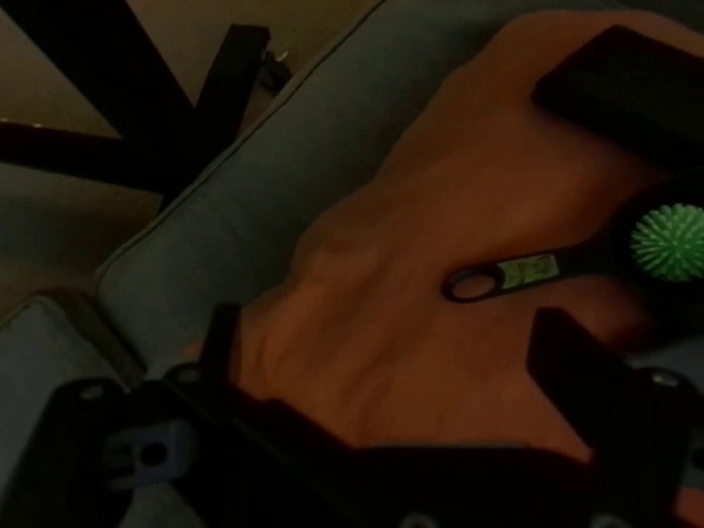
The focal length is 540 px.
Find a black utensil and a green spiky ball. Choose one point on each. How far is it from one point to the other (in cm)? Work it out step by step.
Black utensil: pixel (604, 252), depth ≈ 25.9 cm
Green spiky ball: pixel (680, 242), depth ≈ 25.0 cm
Gap in the image plane ≈ 3.0 cm
Depth gap = 25.9 − 25.0 = 0.9 cm
Straight-line distance = √(gap in the image plane² + depth gap²) = √(3.0² + 0.9²) = 3.1 cm
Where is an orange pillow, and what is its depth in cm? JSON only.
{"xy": [395, 242], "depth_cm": 32.3}
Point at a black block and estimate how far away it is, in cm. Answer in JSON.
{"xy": [644, 94], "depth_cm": 28.2}
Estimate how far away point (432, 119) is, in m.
0.38
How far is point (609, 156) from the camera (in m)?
0.29
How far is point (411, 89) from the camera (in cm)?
51.0
